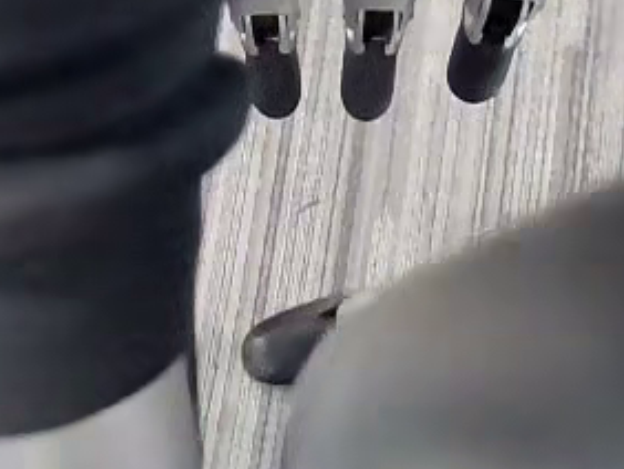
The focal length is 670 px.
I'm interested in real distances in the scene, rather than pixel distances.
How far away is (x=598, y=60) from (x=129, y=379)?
2.027ft

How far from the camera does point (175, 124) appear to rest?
2.36 inches

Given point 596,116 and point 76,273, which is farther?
point 596,116

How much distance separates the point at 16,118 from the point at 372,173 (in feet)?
1.88

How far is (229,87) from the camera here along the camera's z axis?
0.06 meters

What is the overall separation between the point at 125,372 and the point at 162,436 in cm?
1.1

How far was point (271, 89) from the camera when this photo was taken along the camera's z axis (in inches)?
6.37

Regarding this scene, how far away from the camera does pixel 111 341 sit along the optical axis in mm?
65

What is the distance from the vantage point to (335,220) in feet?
2.03

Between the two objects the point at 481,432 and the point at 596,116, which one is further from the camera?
the point at 596,116

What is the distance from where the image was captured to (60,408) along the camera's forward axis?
6.5 cm

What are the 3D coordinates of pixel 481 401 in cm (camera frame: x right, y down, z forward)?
(2.5, 2.5, 10.0)

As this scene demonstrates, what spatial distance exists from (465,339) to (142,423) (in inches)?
2.08

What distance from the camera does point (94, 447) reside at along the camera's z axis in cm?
6.9

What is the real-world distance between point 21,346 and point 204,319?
583 mm

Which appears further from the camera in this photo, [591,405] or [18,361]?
[591,405]

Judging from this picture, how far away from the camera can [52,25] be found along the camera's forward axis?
1.92 inches

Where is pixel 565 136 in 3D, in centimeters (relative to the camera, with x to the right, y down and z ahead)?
(23.0, -8.9, 58.9)

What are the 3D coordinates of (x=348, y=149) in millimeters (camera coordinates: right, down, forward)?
(34, -81, 625)

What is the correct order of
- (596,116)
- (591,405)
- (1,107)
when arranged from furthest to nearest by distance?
(596,116) → (591,405) → (1,107)

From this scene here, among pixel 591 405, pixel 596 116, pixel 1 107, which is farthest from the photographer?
pixel 596 116

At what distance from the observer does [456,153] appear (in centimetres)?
60.4

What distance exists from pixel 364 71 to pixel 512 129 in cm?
45.1
